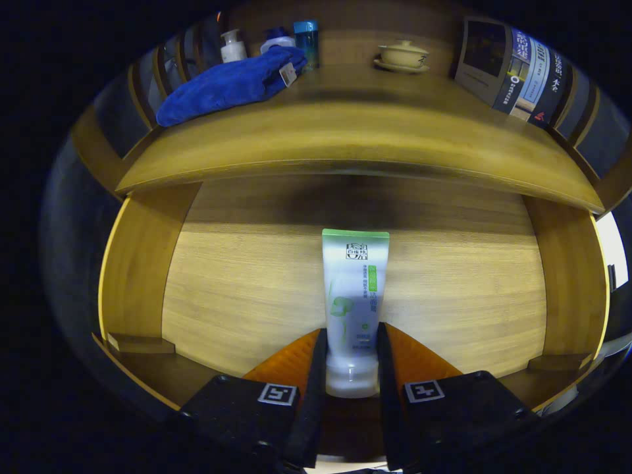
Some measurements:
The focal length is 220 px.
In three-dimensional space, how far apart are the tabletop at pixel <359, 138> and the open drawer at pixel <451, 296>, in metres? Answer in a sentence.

Between the tabletop at pixel <359, 138> and the open drawer at pixel <451, 296>, the distance is 0.197 meters.

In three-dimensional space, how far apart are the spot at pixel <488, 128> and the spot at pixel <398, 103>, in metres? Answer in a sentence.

Between the spot at pixel <488, 128> and the spot at pixel <398, 103>, the distance is 0.093 meters.

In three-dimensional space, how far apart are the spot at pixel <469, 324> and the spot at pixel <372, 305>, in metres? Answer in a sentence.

Between the spot at pixel <469, 324> and the spot at pixel <372, 305>, the distance is 0.153 meters.

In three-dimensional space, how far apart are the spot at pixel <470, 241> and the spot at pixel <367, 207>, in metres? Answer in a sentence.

Between the spot at pixel <470, 241> and the spot at pixel <367, 207>, the distance is 0.137 meters.

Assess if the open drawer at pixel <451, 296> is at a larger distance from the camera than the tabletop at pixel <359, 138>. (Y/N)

Y

